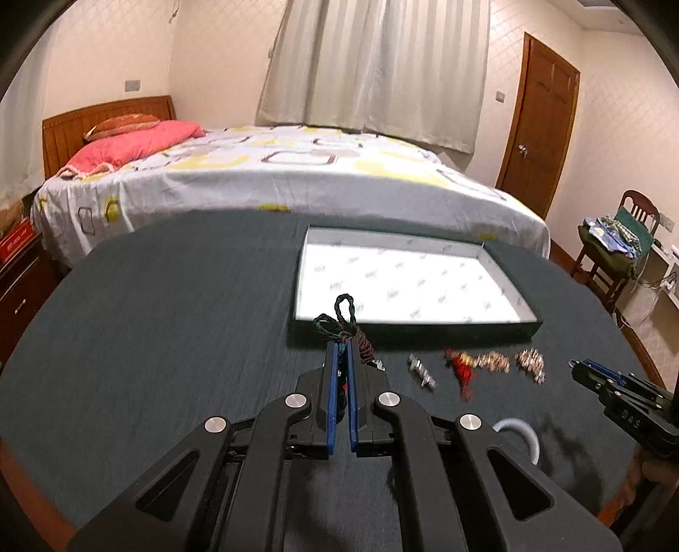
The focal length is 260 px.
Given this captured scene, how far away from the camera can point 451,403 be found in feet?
0.72

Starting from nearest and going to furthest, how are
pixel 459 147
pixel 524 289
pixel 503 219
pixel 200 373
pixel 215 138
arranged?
pixel 200 373 < pixel 524 289 < pixel 503 219 < pixel 215 138 < pixel 459 147

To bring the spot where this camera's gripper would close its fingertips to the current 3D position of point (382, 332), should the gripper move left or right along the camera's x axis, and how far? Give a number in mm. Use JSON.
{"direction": "right", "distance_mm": 39}

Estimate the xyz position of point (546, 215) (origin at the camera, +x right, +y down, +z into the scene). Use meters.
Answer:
(2.201, -0.740, 2.102)

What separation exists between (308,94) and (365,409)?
2011 millimetres

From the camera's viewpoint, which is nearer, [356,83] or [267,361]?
[267,361]

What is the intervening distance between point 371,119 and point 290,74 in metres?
0.69

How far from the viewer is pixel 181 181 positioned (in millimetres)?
552

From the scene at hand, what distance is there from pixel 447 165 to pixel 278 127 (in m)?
1.35

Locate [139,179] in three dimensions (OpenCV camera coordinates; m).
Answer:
(-0.588, -0.301, 0.535)

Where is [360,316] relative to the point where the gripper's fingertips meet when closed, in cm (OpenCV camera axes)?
(2.0, 0.4, 17.1)

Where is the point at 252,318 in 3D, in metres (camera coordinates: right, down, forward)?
(-0.103, 0.039, 0.281)

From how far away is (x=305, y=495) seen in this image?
143 mm

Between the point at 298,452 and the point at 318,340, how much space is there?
20.1cm

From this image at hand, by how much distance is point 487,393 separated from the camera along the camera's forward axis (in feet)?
0.75

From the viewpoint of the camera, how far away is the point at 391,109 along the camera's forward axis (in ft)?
5.07

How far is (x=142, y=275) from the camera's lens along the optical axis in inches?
12.31

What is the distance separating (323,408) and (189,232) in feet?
1.60

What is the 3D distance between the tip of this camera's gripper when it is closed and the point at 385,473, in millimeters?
123

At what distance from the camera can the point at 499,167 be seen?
184.3 cm

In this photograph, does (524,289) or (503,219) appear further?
(503,219)

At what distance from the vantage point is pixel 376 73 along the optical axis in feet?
4.58

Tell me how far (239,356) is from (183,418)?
0.285 feet

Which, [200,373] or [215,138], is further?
[215,138]

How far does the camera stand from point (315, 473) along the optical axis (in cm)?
15.8

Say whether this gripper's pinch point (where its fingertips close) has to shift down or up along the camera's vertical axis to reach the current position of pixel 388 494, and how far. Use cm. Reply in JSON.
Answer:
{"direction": "down", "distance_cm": 12.6}

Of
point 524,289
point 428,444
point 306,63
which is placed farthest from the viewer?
point 306,63
